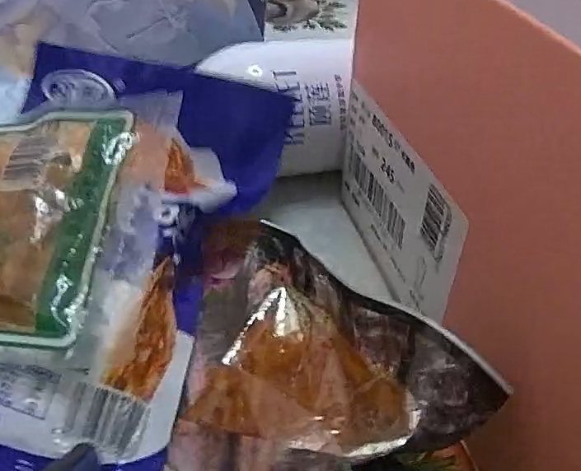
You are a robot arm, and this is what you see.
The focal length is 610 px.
**Question:** Tell me if the point at (377, 5) is farther away than the point at (483, 94).
**Answer:** yes

**Question:** What is the depth value of the point at (107, 156)? No need to be exact. Write numbers in words.
**Answer:** two hundred two millimetres

**Question:** Is the point at (397, 253) nearer the camera than the point at (227, 11), or is it the reverse?
**Answer:** the point at (397, 253)

